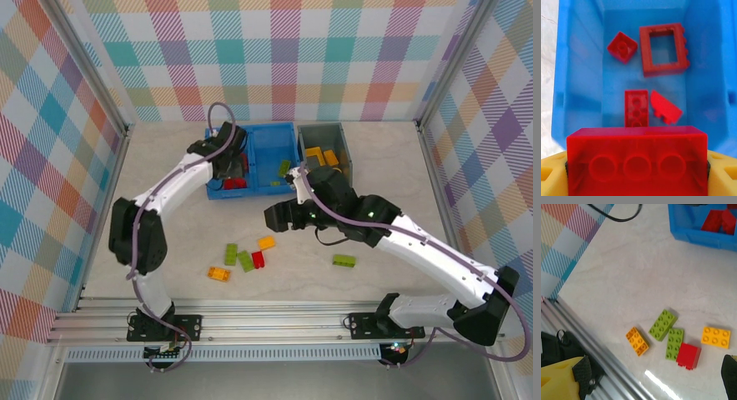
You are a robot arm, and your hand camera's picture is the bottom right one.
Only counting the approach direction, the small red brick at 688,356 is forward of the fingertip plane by 171 mm.
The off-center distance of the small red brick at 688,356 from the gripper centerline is 61 mm to the right.
